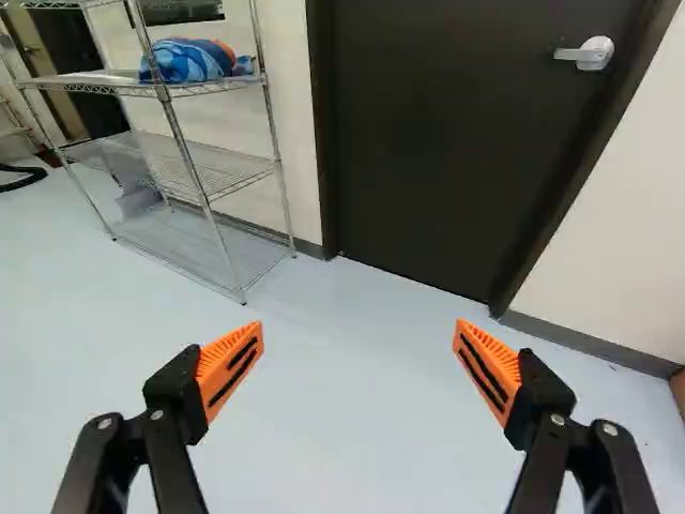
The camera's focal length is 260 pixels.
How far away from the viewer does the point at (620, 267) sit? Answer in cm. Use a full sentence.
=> The camera is separated from the point at (620, 267) by 84.9 cm.
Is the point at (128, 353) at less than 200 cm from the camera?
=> Yep.
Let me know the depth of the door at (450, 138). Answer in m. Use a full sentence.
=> The door at (450, 138) lies at roughly 0.914 m from the camera.
